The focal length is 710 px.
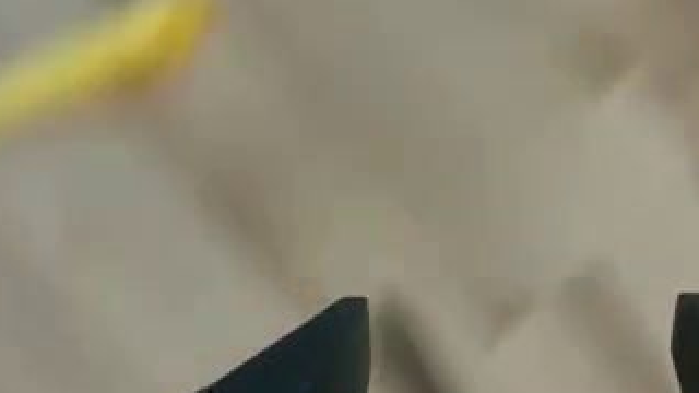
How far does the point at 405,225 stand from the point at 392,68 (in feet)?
0.161

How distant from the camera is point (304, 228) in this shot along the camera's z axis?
22.8 centimetres

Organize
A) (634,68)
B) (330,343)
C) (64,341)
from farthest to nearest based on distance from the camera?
(64,341) → (634,68) → (330,343)

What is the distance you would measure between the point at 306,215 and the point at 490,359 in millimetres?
77

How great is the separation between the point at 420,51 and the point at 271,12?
0.045 meters

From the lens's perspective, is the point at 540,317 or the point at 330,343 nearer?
the point at 330,343

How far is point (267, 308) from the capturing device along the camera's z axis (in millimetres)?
234

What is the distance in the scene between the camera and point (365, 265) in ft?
0.752

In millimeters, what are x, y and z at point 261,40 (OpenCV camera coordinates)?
(-25, -46, 218)

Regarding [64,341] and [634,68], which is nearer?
[634,68]

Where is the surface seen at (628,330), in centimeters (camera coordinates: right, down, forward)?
(9.5, 4.6, 22.9)

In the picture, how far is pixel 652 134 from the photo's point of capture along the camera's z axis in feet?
0.711

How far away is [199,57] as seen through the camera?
220 mm

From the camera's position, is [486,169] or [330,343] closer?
[330,343]

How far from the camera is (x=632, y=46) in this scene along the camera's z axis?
0.212 meters

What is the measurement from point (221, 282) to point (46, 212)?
5.5 cm

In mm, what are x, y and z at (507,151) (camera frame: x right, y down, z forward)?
(50, -14, 220)

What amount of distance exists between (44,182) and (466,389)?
0.479ft

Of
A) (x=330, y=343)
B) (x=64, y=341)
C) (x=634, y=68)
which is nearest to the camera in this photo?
(x=330, y=343)

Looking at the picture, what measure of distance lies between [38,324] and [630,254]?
0.621 feet

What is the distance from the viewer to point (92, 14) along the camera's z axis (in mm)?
218

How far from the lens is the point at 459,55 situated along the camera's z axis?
21.6cm

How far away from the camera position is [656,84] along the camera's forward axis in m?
0.214
